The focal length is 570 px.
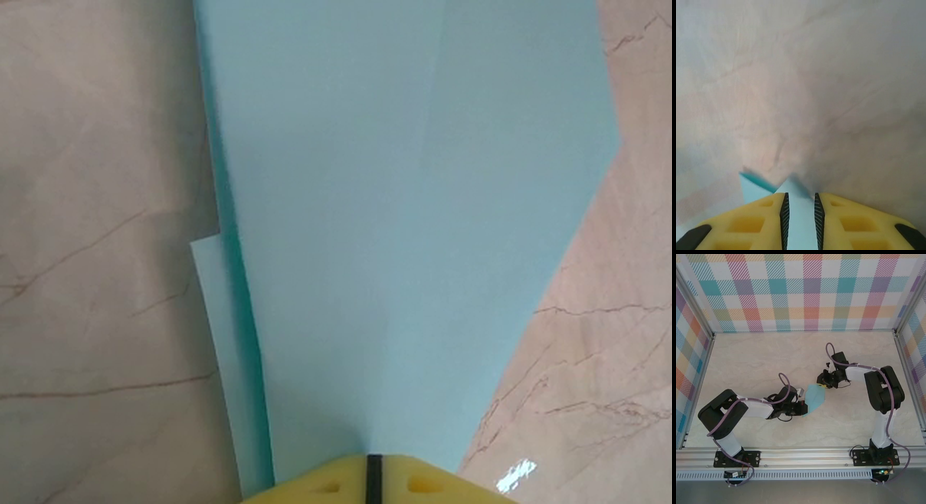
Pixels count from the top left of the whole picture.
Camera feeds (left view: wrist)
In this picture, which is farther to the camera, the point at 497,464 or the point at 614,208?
the point at 614,208

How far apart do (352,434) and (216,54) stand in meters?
0.061

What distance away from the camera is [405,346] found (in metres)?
0.097

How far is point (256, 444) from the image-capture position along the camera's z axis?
0.271 feet

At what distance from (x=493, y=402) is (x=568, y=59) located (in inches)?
3.12

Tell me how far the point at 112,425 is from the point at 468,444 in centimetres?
6.8

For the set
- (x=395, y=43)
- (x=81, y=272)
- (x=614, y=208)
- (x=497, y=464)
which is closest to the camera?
(x=81, y=272)

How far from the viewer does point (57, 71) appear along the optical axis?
68mm

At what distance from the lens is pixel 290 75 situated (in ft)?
0.275

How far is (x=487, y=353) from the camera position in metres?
0.110

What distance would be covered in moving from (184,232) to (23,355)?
2.4 centimetres

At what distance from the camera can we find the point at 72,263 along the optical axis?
0.069m

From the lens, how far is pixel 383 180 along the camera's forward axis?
94 millimetres

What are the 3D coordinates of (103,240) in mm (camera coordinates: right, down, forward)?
(-28, -1, 71)

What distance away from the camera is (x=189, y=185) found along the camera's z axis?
7.7 centimetres

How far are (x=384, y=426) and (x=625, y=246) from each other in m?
0.092

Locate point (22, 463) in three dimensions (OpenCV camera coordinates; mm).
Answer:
(-36, 24, 66)

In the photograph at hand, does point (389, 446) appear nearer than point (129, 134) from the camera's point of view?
No

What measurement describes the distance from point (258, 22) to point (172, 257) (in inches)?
1.37

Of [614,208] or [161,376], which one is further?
[614,208]

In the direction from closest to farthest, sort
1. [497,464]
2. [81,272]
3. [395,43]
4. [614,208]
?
[81,272]
[395,43]
[497,464]
[614,208]

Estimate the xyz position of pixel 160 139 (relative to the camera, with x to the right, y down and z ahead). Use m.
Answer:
(-0.023, -0.015, 0.075)

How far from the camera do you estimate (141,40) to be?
0.241 feet
